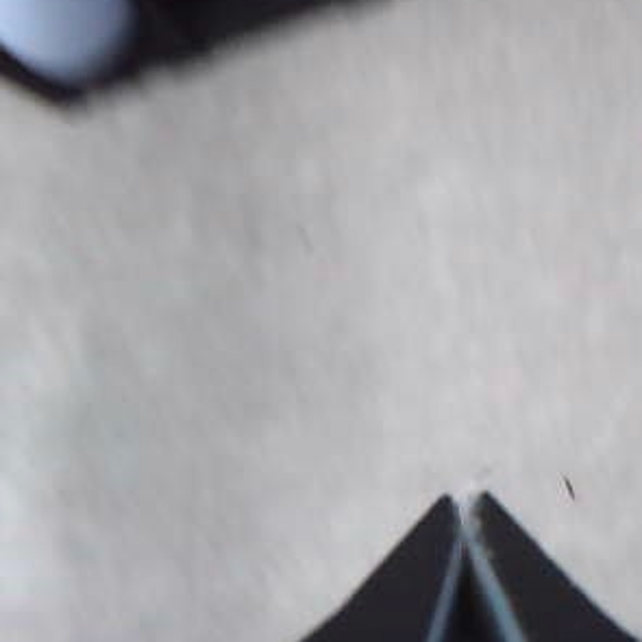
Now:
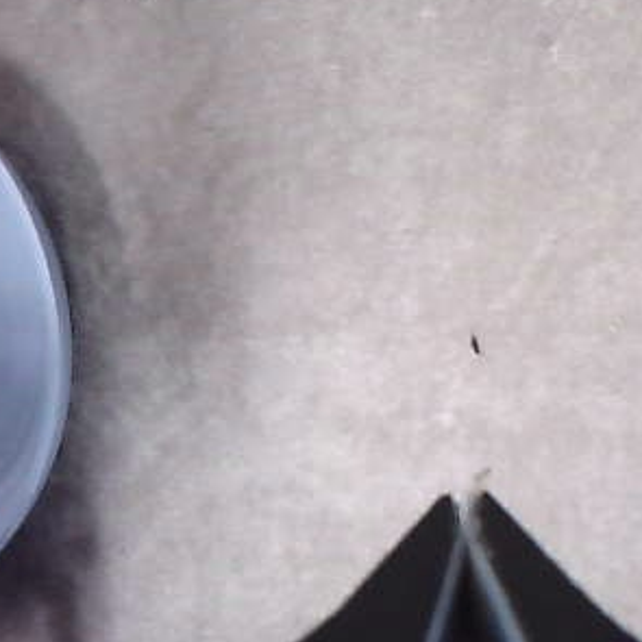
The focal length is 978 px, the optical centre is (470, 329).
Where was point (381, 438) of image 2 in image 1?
hidden
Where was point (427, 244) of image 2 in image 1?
[529, 408]
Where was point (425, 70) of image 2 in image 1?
[525, 277]
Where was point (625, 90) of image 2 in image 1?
out of view
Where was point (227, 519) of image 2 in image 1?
out of view
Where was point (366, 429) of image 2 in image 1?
hidden
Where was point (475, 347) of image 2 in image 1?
[571, 489]
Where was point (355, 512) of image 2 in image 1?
out of view
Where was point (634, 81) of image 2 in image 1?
out of view
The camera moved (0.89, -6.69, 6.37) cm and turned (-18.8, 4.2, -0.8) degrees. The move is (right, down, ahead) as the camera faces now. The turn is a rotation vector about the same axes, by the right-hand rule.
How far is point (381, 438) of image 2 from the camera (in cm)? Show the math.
In image 1: hidden, so can't triangulate
Estimated depth ≈ 31.5 cm
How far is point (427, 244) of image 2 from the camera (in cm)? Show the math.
In image 1: (529, 408)
Lens distortion: small
With the camera's turn undone = (529, 408) rotated by (18.8, -4.2, 0.8) degrees = (458, 82)
Disparity in y = 82 − 244 = -162 px
Pixels from centre = 82 − 329 = -247 px
Depth = (focal length × move down − pixels from centre × move ahead) / disparity = (978 × (-6.69) − (-247) × 6.37) / (-162) = (-6542.82 − (-1573.39)) / (-162) = -4969.43 / (-162) = 30.7 cm
